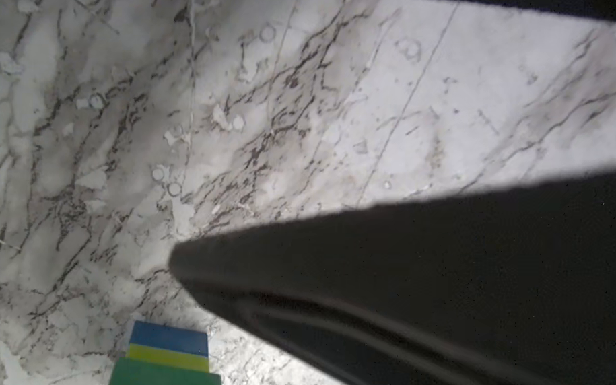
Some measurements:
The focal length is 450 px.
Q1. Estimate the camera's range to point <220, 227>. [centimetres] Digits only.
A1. 17.2

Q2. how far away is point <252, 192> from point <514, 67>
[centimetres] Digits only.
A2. 9.7

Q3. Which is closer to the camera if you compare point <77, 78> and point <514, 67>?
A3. point <77, 78>

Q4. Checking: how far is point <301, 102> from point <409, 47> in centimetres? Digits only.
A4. 3.9

